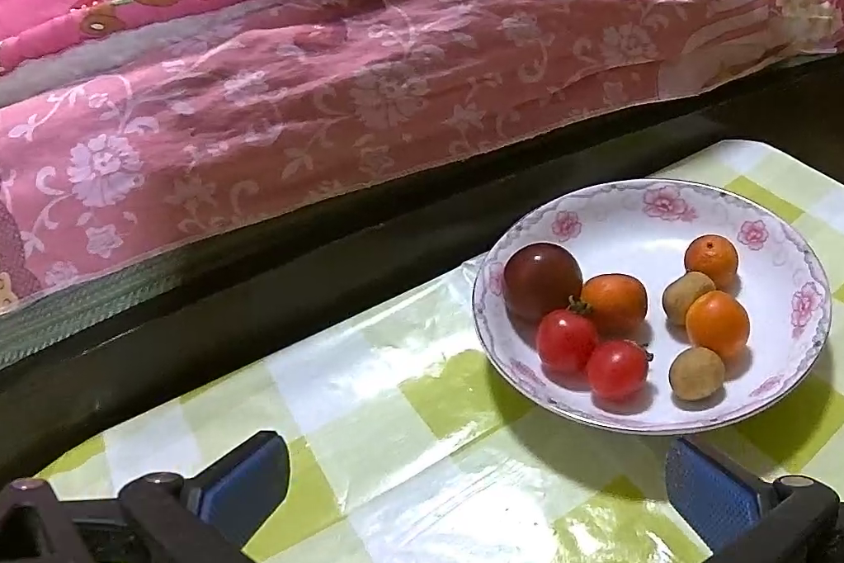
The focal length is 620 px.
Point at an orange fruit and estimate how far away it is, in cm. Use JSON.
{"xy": [614, 304], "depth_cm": 30.0}
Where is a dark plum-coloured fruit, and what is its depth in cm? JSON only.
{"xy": [542, 281], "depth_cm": 30.7}
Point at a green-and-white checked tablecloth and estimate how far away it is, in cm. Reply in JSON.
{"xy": [471, 467], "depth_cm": 28.0}
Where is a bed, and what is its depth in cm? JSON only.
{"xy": [388, 54], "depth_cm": 32.6}
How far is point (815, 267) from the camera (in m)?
0.287
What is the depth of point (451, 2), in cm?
33.6
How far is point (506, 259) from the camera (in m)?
0.348
